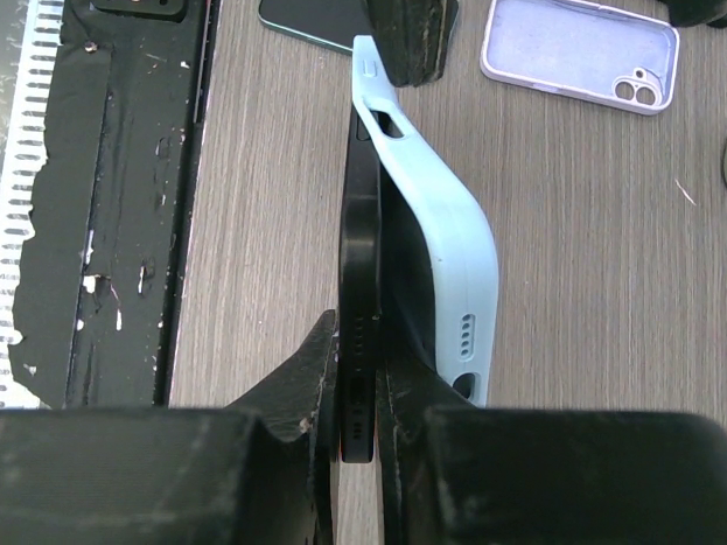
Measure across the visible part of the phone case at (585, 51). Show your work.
True span ≈ 15.6 cm
Edge pixels: (485, 28), (676, 72)
Span in pixels = √((676 - 485)² + (72 - 28)²) = 196 px
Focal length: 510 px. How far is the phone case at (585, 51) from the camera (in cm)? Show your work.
Depth = focal length × true span / span in pixels = 510 × 15.6 / 196 = 40.6 cm
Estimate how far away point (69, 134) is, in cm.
36.7
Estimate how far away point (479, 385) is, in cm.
10.3
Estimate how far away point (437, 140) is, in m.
0.385
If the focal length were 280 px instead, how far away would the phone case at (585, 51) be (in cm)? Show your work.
Depth = focal length × true span / span in pixels = 280 × 15.6 / 196 = 22.3 cm
